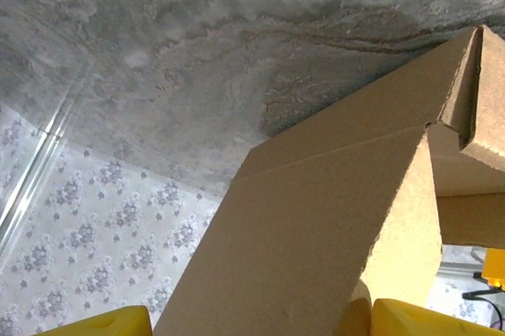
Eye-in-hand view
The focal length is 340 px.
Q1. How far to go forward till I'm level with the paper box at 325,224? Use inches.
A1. Approximately 1.4 in.

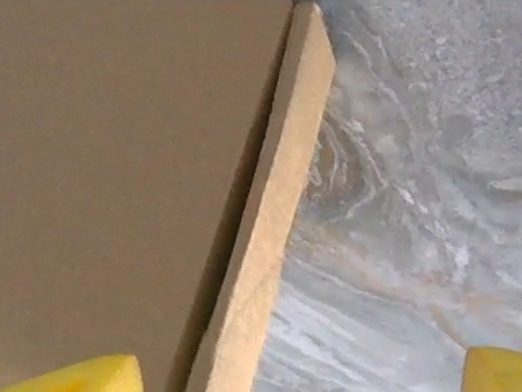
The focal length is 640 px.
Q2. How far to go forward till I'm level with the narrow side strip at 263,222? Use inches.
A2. Approximately 4.0 in.

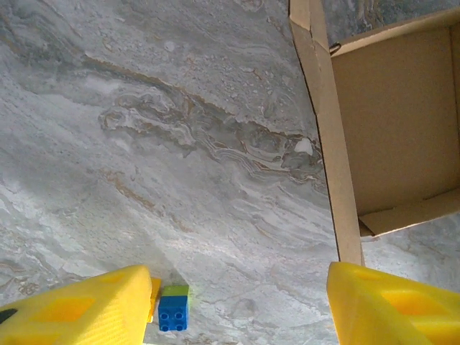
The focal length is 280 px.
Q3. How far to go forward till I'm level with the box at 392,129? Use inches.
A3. Approximately 9.6 in.

